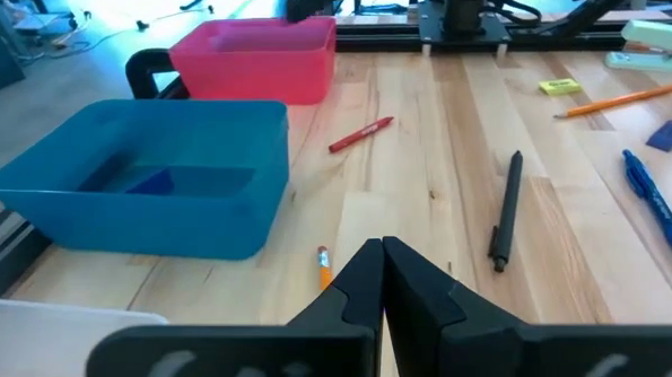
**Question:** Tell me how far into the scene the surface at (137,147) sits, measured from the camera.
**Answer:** 351 mm.

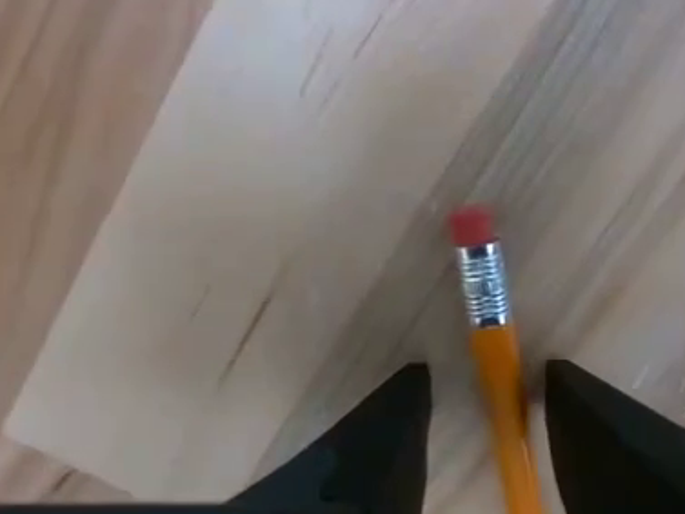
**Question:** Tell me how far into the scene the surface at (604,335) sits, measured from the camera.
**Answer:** 96 mm.

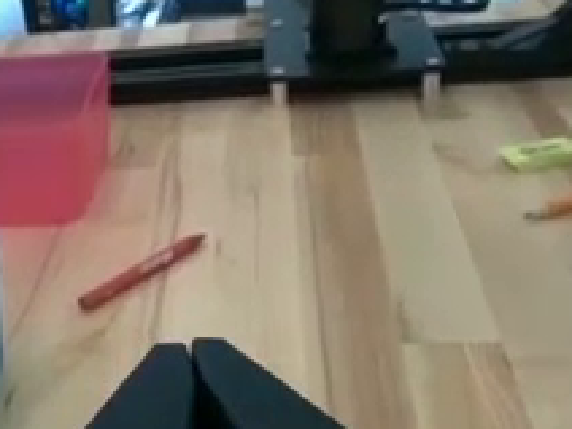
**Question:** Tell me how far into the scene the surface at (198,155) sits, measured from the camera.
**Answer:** 585 mm.

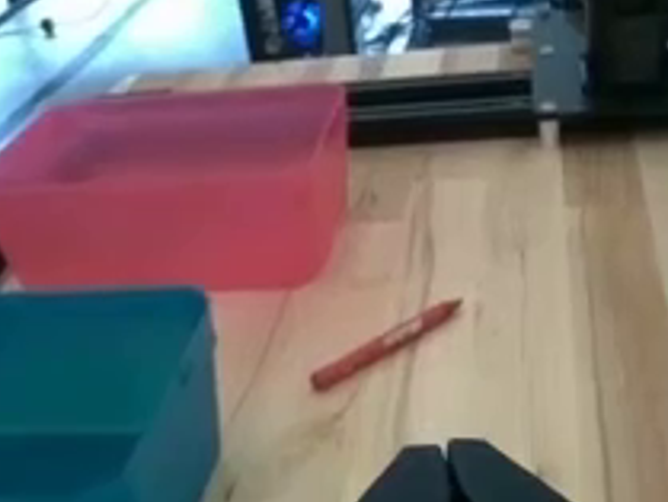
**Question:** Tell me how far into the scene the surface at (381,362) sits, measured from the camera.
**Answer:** 458 mm.

